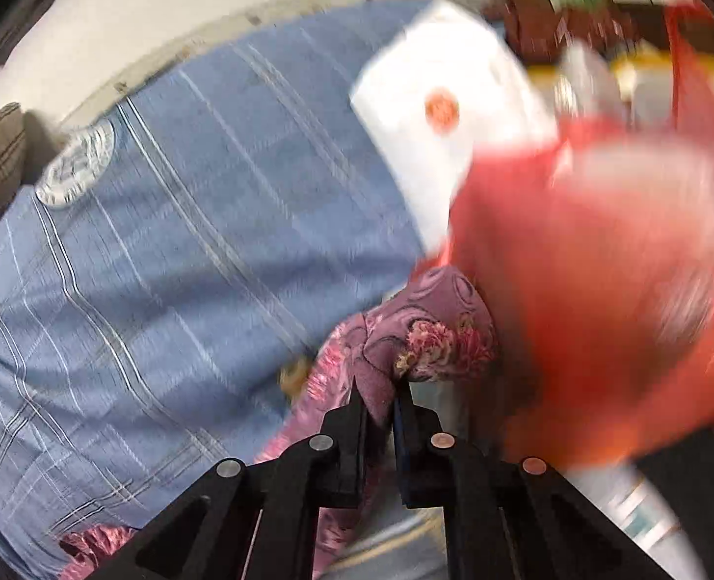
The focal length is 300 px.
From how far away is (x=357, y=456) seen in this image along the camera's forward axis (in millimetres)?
69

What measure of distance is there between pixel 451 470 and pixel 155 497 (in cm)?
28.7

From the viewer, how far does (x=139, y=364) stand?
200 mm

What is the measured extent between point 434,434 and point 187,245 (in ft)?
0.721

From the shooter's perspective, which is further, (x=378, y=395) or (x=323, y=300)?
(x=323, y=300)

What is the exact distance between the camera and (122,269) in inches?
7.54

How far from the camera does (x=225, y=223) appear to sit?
219 mm

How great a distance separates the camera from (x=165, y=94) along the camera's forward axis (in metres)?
0.193

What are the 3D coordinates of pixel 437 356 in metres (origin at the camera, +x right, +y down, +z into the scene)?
(0.028, 0.023, 0.101)

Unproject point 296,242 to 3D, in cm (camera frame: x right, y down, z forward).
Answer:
(-4.9, -3.9, 23.9)

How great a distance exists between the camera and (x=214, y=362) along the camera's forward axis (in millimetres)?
218

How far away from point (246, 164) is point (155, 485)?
0.294m

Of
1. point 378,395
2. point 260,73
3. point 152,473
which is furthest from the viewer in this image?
point 260,73

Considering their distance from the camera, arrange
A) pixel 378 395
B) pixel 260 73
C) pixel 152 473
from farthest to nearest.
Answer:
pixel 260 73 > pixel 152 473 > pixel 378 395

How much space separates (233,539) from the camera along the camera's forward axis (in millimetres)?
44

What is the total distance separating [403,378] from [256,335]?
0.523 ft

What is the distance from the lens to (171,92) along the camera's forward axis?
0.639ft

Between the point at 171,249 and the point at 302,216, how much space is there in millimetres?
111

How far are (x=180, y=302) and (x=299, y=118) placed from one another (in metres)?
0.181

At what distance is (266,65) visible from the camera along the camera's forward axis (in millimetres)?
220

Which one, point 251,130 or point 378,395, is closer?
point 378,395

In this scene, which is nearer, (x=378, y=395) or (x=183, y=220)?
(x=378, y=395)

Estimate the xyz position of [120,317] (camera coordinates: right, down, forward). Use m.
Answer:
(-0.197, 0.020, 0.193)
